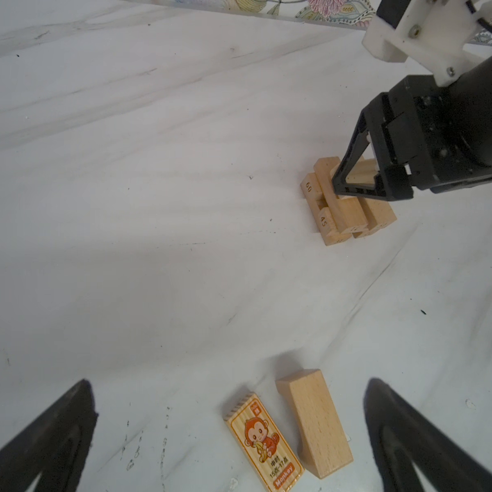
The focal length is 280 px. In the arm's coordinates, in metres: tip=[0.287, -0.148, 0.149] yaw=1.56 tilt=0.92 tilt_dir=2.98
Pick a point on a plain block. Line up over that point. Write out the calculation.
Plain block: pixel (313, 421)
Going straight down, the gripper lands at: (193, 388)
Gap right in the image ≈ 0.086 m
Gap up in the image ≈ -0.021 m
Image right, in the arm's axes = (cos(yaw), sin(yaw)) = (cos(1.56), sin(1.56)) = (0.011, 1.000)
Image up, in the arm's axes = (-sin(yaw), cos(yaw)) = (-1.000, 0.011)
Move = gap right × image right + gap up × image up = 0.086 × (0.011, 1.000) + (-0.021) × (-1.000, 0.011) = (0.022, 0.086) m
Goal = tip + move = (0.287, -0.148) + (0.022, 0.086) = (0.309, -0.062) m
Distance to move = √(0.022² + 0.086²) = 0.089 m
Already lined up (within 0.02 m)? 0.089 ≥ 0.02, so no
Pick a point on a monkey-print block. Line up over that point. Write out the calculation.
Monkey-print block: pixel (264, 443)
Going straight down, the gripper lands at: (193, 388)
Gap right in the image ≈ 0.052 m
Gap up in the image ≈ -0.034 m
Image right, in the arm's axes = (cos(yaw), sin(yaw)) = (cos(1.56), sin(1.56)) = (0.011, 1.000)
Image up, in the arm's axes = (-sin(yaw), cos(yaw)) = (-1.000, 0.011)
Move = gap right × image right + gap up × image up = 0.052 × (0.011, 1.000) + (-0.034) × (-1.000, 0.011) = (0.035, 0.052) m
Goal = tip + move = (0.287, -0.148) + (0.035, 0.052) = (0.322, -0.096) m
Distance to move = √(0.035² + 0.052²) = 0.063 m
Already lined up (within 0.02 m)? 0.063 ≥ 0.02, so no
